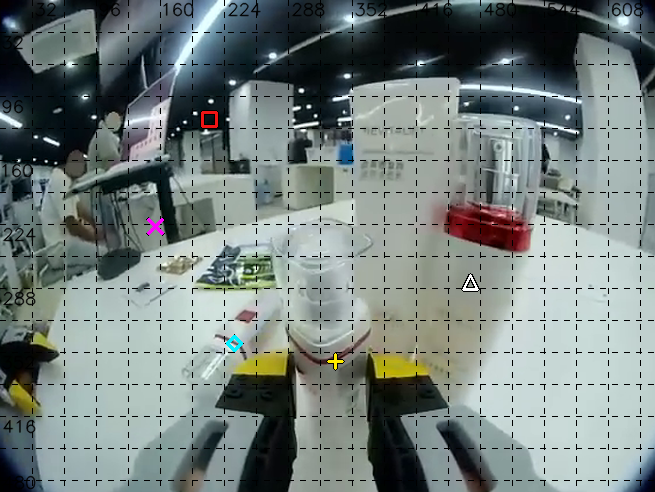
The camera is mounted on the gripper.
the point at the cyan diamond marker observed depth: 0.16 m
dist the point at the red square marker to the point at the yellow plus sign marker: 6.07 m
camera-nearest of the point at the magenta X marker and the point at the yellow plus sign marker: The point at the yellow plus sign marker
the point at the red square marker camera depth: 4.64 m
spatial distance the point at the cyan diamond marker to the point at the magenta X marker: 1.75 m
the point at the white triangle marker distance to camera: 0.08 m
